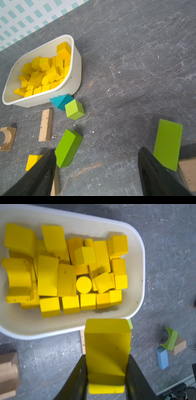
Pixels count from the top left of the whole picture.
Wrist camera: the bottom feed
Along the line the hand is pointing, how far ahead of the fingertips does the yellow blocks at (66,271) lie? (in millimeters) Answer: I'd say 126 millimeters.
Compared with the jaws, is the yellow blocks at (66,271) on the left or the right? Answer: The yellow blocks at (66,271)? left.
